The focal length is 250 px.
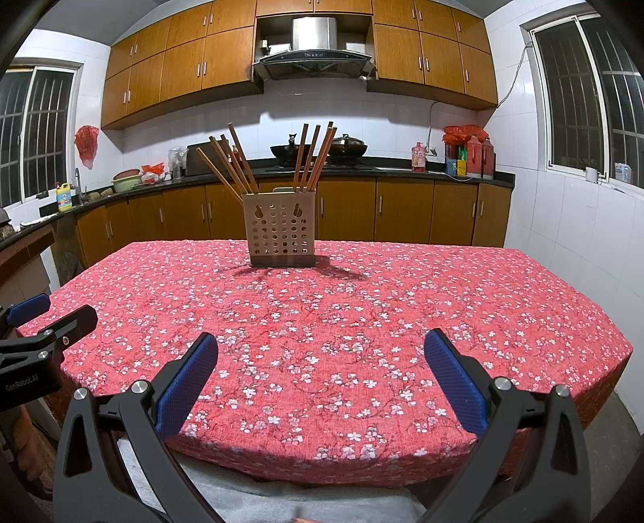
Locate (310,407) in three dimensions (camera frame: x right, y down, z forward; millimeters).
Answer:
(-9, 129, 192)

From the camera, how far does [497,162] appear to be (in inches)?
63.72

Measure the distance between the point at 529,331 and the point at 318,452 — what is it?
0.322 m

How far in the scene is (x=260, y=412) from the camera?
18.4 cm

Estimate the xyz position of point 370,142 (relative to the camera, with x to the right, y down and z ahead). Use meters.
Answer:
(0.408, -1.004, 1.899)

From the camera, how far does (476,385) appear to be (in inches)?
2.53

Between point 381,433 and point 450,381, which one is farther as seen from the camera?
point 381,433

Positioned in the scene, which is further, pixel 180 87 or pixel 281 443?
pixel 180 87

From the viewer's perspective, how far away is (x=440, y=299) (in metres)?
0.352

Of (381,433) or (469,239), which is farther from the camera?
(469,239)

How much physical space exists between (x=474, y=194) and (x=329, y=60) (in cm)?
141.2

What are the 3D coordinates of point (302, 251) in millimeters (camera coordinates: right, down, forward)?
(-36, -18, 463)

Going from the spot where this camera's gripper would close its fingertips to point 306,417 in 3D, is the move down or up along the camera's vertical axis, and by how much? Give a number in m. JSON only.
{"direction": "down", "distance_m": 0.096}

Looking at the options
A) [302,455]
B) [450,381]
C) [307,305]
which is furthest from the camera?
[307,305]

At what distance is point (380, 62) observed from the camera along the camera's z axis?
52.45 inches

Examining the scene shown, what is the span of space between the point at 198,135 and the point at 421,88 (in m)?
1.937

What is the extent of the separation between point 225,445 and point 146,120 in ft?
9.114

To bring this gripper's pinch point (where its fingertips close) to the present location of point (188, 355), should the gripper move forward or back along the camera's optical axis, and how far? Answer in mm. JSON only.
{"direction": "back", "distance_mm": 44}

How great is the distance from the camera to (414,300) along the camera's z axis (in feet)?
1.153

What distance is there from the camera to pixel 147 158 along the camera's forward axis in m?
1.867

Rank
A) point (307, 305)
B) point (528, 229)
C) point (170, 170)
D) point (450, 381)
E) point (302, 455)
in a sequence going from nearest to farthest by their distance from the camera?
point (450, 381), point (302, 455), point (307, 305), point (528, 229), point (170, 170)

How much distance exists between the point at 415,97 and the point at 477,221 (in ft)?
3.938

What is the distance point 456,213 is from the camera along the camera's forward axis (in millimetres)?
1568

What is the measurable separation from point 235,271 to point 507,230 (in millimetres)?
2048

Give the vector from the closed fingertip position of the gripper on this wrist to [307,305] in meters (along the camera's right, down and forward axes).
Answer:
(-0.021, 0.026, 0.216)

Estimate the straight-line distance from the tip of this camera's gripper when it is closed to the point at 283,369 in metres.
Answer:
0.135

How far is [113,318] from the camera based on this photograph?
11.01 inches
